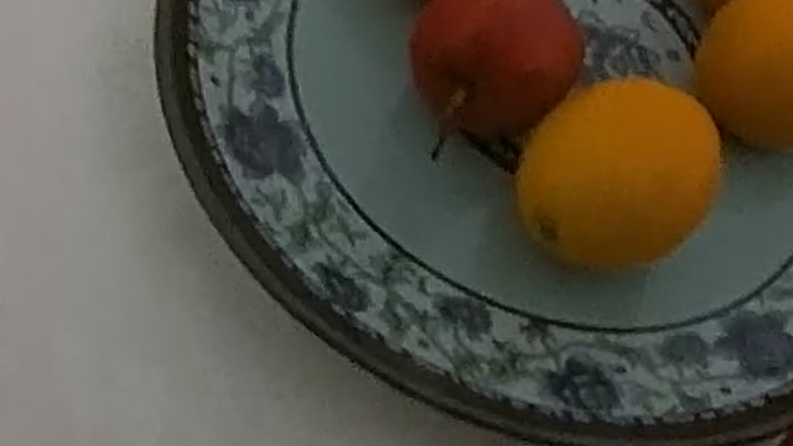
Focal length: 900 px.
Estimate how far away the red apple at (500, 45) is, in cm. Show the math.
Real size ≈ 3.1 cm
Edges: (427, 105), (557, 0)
Size in the image = √((557 − 427)² + (105 − 0)²) = 167 px
Depth = focal length × real size ÷ size in the image = 900 × 3.1 ÷ 167 = 16.7 cm
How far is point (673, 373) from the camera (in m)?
0.16
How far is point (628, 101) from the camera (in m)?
0.15
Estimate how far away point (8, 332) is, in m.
0.14
